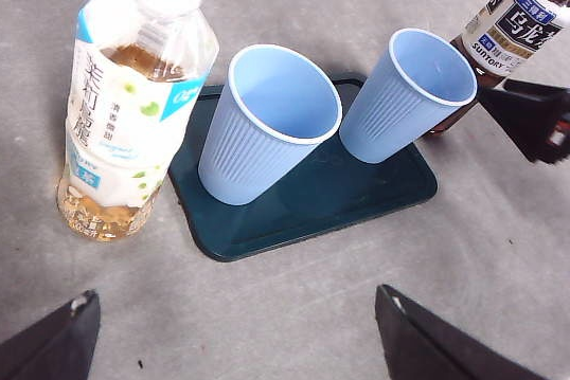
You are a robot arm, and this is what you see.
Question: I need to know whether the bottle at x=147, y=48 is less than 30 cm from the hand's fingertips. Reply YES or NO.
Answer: YES.

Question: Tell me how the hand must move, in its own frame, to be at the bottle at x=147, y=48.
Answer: Left 3.9 cm; up 5.5 cm; forward 10.6 cm.

